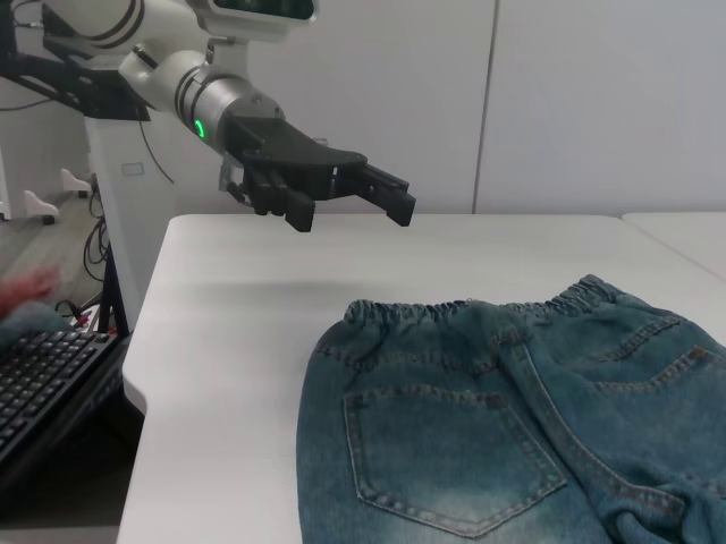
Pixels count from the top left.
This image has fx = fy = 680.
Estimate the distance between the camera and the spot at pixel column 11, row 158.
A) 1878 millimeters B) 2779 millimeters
B) 2779 millimeters
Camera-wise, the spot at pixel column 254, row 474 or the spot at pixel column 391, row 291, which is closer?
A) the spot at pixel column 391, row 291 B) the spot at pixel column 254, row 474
B) the spot at pixel column 254, row 474
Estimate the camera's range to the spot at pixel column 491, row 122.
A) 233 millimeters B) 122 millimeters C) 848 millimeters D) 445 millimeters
C) 848 millimeters
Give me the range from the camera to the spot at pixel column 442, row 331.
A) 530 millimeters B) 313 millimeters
A) 530 millimeters
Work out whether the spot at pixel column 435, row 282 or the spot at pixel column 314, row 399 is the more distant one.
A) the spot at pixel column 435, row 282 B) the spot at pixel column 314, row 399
A) the spot at pixel column 435, row 282
